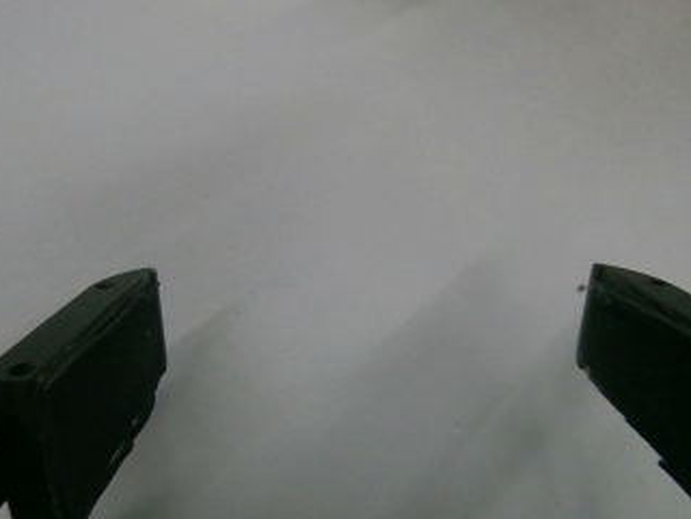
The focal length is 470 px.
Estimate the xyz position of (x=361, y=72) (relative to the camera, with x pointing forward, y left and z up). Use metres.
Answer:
(0.163, -0.006, 0.065)

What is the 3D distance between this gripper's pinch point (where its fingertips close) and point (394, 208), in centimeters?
3.4

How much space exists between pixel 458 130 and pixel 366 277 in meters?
0.063

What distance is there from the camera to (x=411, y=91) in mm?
161

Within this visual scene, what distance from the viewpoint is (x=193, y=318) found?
0.116 meters

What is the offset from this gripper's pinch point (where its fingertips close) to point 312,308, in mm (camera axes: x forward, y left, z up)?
(6, 13, -5)

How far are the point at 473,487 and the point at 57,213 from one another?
0.127 metres

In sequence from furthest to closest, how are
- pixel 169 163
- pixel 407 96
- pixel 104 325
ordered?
pixel 407 96
pixel 169 163
pixel 104 325

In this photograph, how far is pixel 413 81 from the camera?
164 millimetres

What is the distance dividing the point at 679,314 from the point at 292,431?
0.077m

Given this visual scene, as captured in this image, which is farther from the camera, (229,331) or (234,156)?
(234,156)

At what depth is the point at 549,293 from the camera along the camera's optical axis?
12.9 centimetres

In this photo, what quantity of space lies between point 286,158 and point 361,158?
2.3 centimetres

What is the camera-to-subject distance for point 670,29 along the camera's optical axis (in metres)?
0.191

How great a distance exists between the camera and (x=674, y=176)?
15.3 cm

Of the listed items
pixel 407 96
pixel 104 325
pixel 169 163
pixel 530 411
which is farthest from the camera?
pixel 407 96

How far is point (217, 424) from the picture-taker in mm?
105

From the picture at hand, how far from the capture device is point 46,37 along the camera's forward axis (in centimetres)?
15.7

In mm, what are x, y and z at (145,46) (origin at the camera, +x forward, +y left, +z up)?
(160, 70, 74)

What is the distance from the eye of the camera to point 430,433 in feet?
0.356

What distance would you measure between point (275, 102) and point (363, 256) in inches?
2.46

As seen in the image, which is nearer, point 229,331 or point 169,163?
point 229,331

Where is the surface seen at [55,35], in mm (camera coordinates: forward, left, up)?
(158, 102, 78)

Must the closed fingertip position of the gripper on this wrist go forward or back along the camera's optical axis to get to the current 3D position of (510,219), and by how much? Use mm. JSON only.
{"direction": "forward", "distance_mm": 25}

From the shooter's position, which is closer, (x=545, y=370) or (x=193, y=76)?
(x=545, y=370)

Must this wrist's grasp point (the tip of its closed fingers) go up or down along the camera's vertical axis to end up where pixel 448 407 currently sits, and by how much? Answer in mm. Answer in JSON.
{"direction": "down", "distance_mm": 27}

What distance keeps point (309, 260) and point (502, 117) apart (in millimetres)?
84
